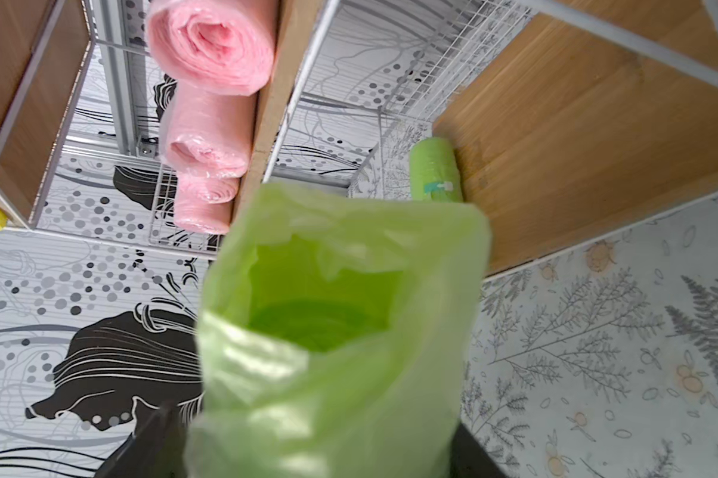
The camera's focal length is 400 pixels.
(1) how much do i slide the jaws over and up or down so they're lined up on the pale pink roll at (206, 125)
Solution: 5.0 centimetres to the left; 2.6 centimetres up
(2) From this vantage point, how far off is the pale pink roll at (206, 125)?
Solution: 20.3 centimetres
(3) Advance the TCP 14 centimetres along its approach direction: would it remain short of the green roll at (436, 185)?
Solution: yes
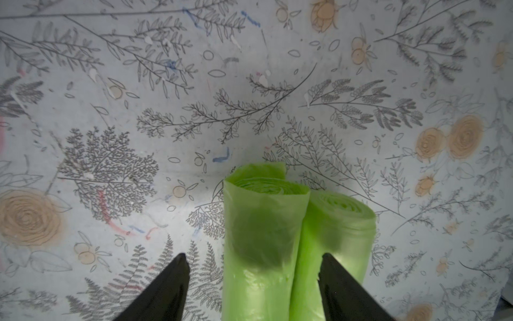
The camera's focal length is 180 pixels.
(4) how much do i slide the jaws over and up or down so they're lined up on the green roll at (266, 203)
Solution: 0.6 centimetres to the right; 2.6 centimetres up
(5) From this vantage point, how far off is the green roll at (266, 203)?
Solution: 9.6 centimetres
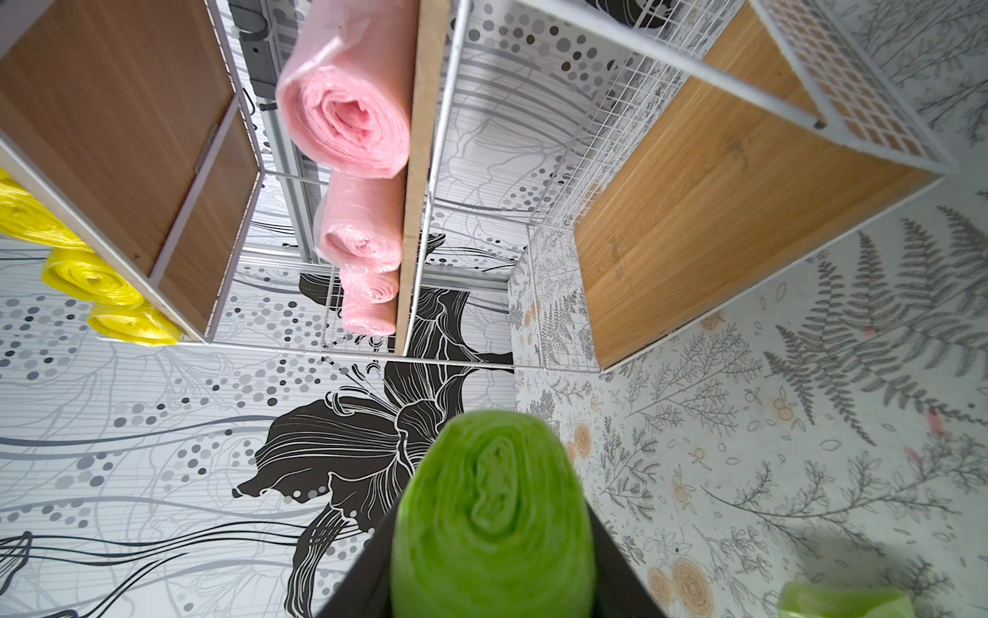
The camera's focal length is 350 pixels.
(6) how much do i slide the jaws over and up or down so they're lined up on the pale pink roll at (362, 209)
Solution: 7.4 centimetres to the left; 4.7 centimetres up
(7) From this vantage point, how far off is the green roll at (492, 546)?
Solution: 6.6 centimetres
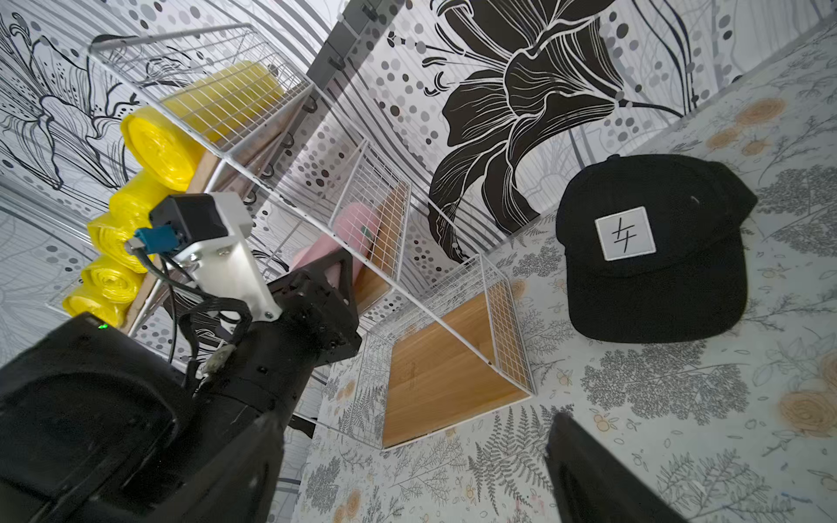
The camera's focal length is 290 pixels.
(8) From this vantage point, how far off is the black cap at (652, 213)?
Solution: 31.4 centimetres
